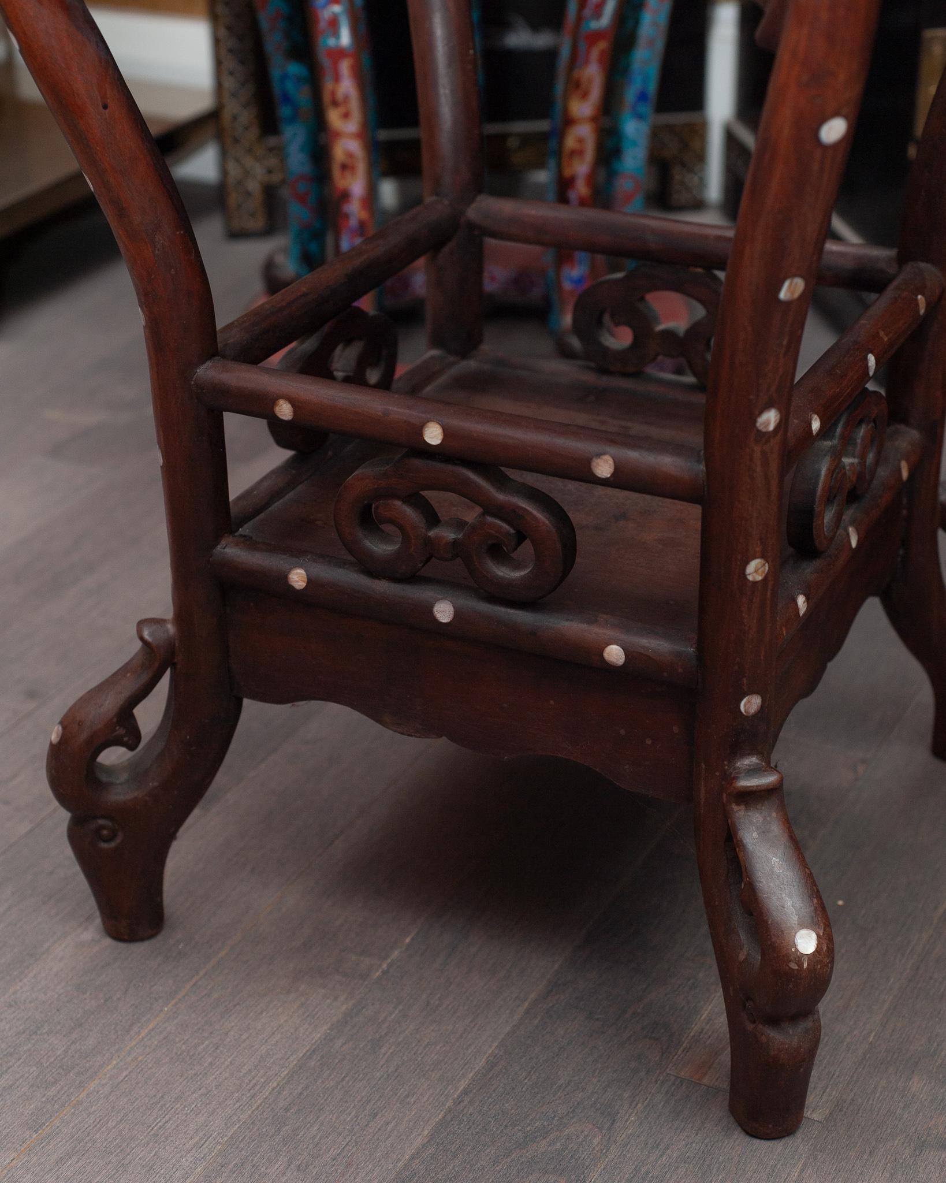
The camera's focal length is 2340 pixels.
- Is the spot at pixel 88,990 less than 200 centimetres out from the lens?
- Yes
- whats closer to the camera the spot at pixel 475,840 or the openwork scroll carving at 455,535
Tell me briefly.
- Looks like the openwork scroll carving at 455,535.
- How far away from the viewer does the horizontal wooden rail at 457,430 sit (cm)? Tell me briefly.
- About 113 centimetres.
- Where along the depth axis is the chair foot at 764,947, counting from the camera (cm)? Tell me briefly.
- About 113 centimetres from the camera.
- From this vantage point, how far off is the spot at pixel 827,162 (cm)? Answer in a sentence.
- That's 101 centimetres.
